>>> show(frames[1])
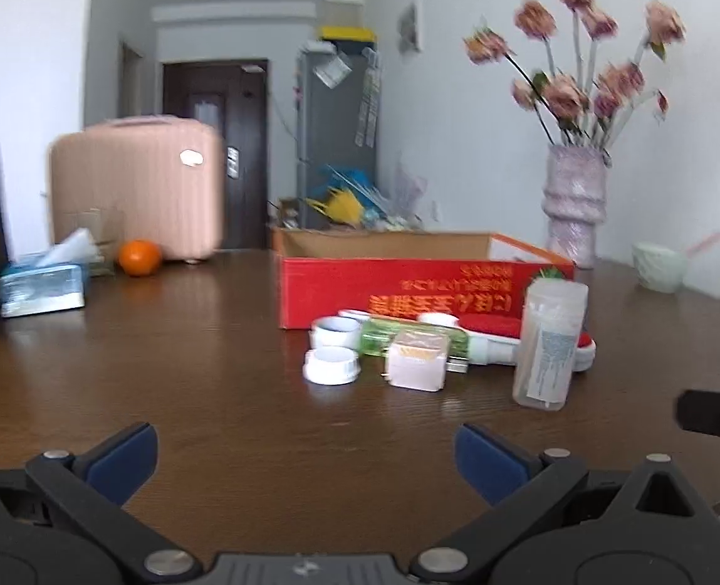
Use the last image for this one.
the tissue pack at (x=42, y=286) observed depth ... 444 mm
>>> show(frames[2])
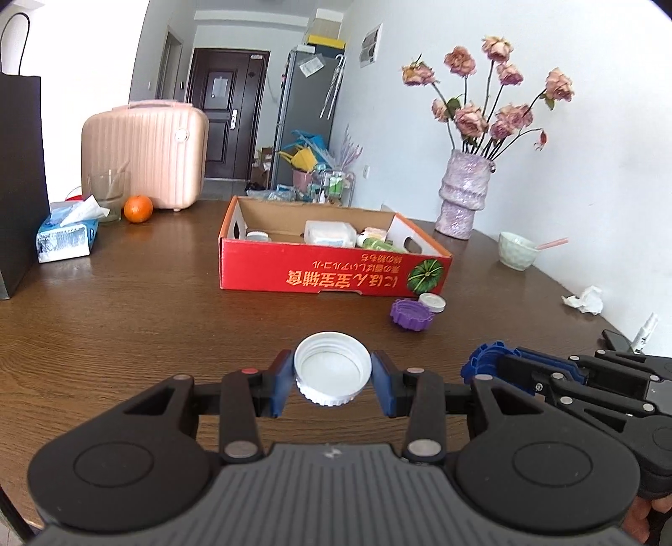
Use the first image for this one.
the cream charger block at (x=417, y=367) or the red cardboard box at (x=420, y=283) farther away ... the red cardboard box
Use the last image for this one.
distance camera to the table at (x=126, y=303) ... 311 mm
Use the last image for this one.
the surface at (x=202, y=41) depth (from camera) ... 3300 mm
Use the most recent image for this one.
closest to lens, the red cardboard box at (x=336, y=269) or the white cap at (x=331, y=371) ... the white cap
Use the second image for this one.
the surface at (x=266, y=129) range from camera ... 4249 mm
